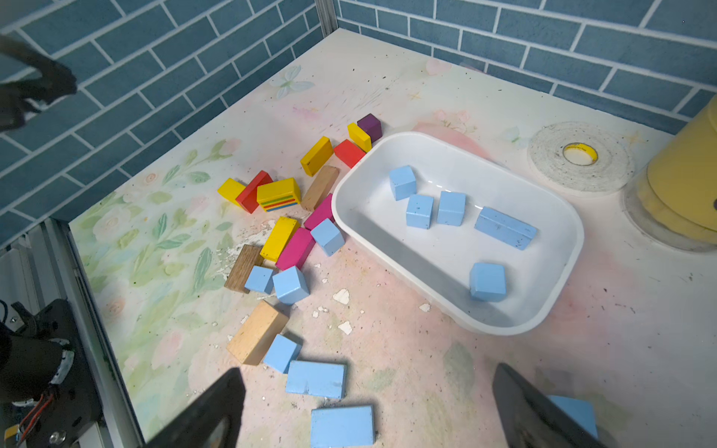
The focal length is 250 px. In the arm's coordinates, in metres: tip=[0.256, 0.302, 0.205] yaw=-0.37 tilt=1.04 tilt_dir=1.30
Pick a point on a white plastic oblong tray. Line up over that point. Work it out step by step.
White plastic oblong tray: at (434, 255)
Going straight down, the gripper lands at: (392, 395)
Offset right in the image: about 0.060 m
Offset up in the image: about 0.141 m
Image right, in the arm's axes = (cos(yaw), sin(yaw)) = (cos(-0.37), sin(-0.37)) = (0.932, -0.362)
Image up, in the arm's axes = (-sin(yaw), cos(yaw)) = (0.362, 0.932)
Move = offset right * image right + offset up * image up = 0.060 * (0.932, -0.362) + 0.141 * (0.362, 0.932) = (0.107, 0.110) m
Target = tip + move = (0.256, 0.302) + (0.107, 0.110) = (0.363, 0.412) m
Length of the move = sqrt(0.107^2 + 0.110^2) = 0.153 m
Lined up before the move (within 0.02 m)? 0.153 >= 0.02, so no
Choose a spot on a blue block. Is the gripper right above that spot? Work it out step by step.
Blue block: at (496, 224)
Going straight down, the gripper lands at: (392, 395)
Offset right in the image: about 0.132 m
Offset up in the image: about 0.161 m
Image right, in the arm's axes = (cos(yaw), sin(yaw)) = (cos(-0.37), sin(-0.37)) = (0.932, -0.362)
Image up, in the arm's axes = (-sin(yaw), cos(yaw)) = (0.362, 0.932)
Move = offset right * image right + offset up * image up = 0.132 * (0.932, -0.362) + 0.161 * (0.362, 0.932) = (0.181, 0.102) m
Target = tip + move = (0.256, 0.302) + (0.181, 0.102) = (0.437, 0.404) m
Length of the move = sqrt(0.181^2 + 0.102^2) = 0.208 m
Lined up (within 0.02 m)? 0.208 >= 0.02, so no
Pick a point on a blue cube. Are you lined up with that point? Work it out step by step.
Blue cube: at (452, 206)
Going straight down, the gripper lands at: (392, 395)
Offset right in the image: about 0.085 m
Offset up in the image: about 0.187 m
Image right, in the arm's axes = (cos(yaw), sin(yaw)) = (cos(-0.37), sin(-0.37)) = (0.932, -0.362)
Image up, in the arm's axes = (-sin(yaw), cos(yaw)) = (0.362, 0.932)
Move = offset right * image right + offset up * image up = 0.085 * (0.932, -0.362) + 0.187 * (0.362, 0.932) = (0.147, 0.144) m
Target = tip + move = (0.256, 0.302) + (0.147, 0.144) = (0.403, 0.446) m
Length of the move = sqrt(0.147^2 + 0.144^2) = 0.206 m
Lined up (within 0.02 m)? 0.206 >= 0.02, so no
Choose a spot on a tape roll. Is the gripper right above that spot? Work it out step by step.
Tape roll: at (598, 171)
Going straight down, the gripper lands at: (392, 395)
Offset right in the image: about 0.285 m
Offset up in the image: about 0.239 m
Image right, in the arm's axes = (cos(yaw), sin(yaw)) = (cos(-0.37), sin(-0.37)) = (0.932, -0.362)
Image up, in the arm's axes = (-sin(yaw), cos(yaw)) = (0.362, 0.932)
Move = offset right * image right + offset up * image up = 0.285 * (0.932, -0.362) + 0.239 * (0.362, 0.932) = (0.352, 0.120) m
Target = tip + move = (0.256, 0.302) + (0.352, 0.120) = (0.608, 0.422) m
Length of the move = sqrt(0.352^2 + 0.120^2) = 0.372 m
Lined up (within 0.02 m)? 0.372 >= 0.02, so no
